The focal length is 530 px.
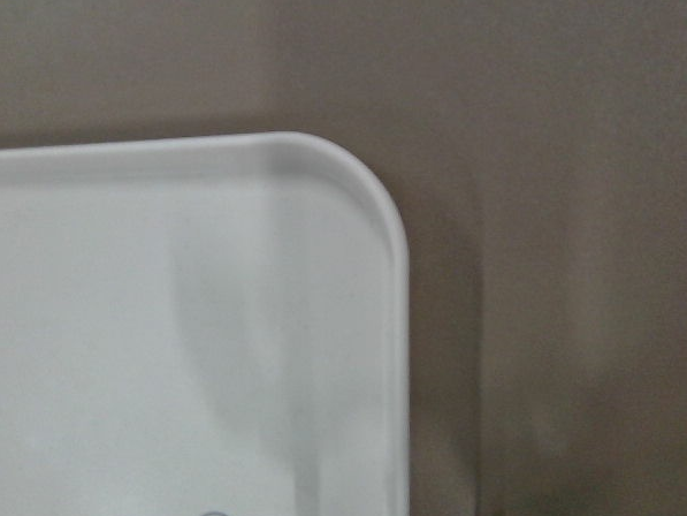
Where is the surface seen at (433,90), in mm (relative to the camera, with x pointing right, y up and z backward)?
(24, 44, -142)

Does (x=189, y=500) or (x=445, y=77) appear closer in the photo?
(x=445, y=77)

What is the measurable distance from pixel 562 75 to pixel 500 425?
3.64 inches

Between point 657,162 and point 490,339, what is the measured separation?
59 millimetres

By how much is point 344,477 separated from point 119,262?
0.101 metres

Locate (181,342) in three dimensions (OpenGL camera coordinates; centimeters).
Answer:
(-5.3, -2.7, -17.3)

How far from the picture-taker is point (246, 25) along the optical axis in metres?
0.161

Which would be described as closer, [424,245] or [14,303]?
[424,245]

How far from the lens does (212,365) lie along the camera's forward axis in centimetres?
17.0

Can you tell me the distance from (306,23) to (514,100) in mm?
64

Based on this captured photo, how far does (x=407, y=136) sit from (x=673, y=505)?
116 mm

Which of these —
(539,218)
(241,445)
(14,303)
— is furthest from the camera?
(14,303)

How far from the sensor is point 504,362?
0.468ft

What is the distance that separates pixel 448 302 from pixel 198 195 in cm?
8.4

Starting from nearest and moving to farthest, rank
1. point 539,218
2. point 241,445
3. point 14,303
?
point 539,218 < point 241,445 < point 14,303

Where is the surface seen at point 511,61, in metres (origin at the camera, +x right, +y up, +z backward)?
(0.042, 0.049, -0.134)

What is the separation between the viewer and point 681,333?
12.6 cm

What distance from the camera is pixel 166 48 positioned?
0.174 metres

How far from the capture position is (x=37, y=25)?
0.194m

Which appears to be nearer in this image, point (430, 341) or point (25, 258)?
point (430, 341)

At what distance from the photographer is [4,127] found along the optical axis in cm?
20.6

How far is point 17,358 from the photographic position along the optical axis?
192mm

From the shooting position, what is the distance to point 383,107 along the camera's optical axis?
0.147 meters
